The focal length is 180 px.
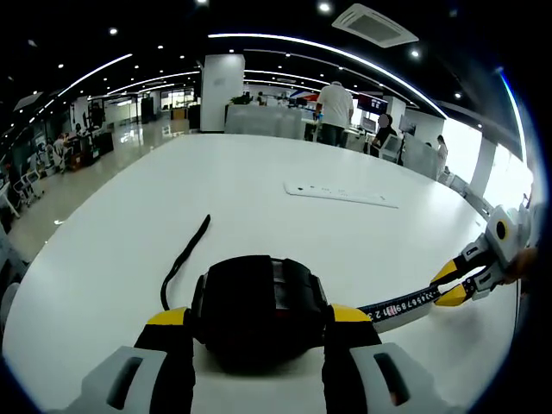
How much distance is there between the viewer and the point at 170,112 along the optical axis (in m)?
4.473

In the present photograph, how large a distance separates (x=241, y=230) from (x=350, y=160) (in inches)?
23.79

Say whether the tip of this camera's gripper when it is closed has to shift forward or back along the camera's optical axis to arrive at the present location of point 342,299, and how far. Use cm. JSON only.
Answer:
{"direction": "forward", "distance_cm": 5.4}

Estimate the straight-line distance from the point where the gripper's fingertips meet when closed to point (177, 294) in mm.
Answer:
101

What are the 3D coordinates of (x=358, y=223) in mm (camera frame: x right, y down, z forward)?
(161, 10, 290)

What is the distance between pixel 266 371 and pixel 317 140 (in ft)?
11.001

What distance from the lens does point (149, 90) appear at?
4.020m

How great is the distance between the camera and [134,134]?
12.206 feet

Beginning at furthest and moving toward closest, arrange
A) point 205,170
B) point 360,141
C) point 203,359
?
point 360,141
point 205,170
point 203,359

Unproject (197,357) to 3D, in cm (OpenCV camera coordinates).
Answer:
(-5.5, 11.3, 11.0)

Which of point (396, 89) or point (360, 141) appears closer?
point (360, 141)

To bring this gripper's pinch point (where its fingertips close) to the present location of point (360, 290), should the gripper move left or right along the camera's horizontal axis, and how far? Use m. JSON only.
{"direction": "right", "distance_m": 0.106}

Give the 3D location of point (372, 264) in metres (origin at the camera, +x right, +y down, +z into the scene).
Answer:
(0.145, 0.063, 0.214)

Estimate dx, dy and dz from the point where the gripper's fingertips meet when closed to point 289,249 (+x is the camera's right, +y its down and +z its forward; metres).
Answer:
(0.026, -0.019, 0.110)

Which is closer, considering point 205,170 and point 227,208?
point 227,208

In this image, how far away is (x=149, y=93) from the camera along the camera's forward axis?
4059 millimetres

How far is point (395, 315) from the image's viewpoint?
0.460ft

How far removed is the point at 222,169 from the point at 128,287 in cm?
33.6

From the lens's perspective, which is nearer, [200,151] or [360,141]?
[200,151]

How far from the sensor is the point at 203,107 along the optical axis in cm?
450.4

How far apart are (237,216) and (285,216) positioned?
2.87 inches

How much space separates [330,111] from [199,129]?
3.965 metres

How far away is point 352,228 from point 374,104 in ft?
13.600

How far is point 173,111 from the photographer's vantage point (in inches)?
176.38

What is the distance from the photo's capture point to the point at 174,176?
370mm

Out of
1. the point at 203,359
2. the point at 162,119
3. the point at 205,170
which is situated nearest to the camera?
the point at 203,359

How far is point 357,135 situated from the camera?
3069mm
